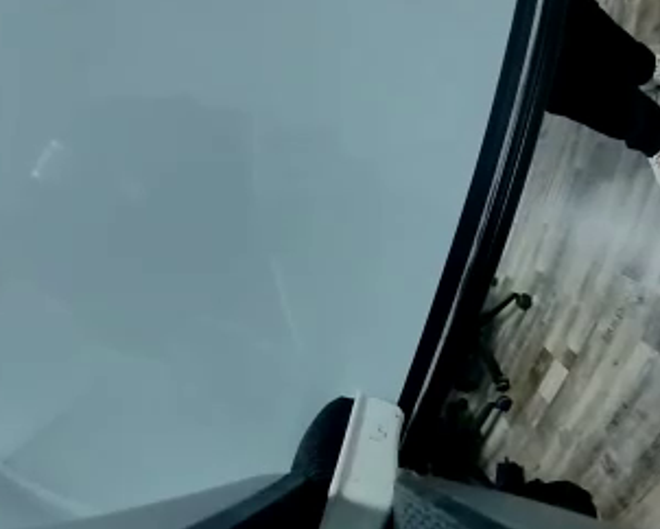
The distance between the lens and the eraser at (350, 523) is 0.083 m.
The distance of the eraser at (350, 523) from the whiteboard at (158, 138) is about 0.145 m.
Relative to the whiteboard at (158, 138), the point at (608, 318) is further back by 0.541 m.
Looking through the camera, the point at (599, 241) is about 0.718 m away.
The camera is separated from the point at (256, 73) by 0.106 m.
Looking through the camera, the point at (519, 99) is about 0.095 m away.
The straight-line distance between the point at (256, 73) and the point at (313, 243) is 0.061 m.
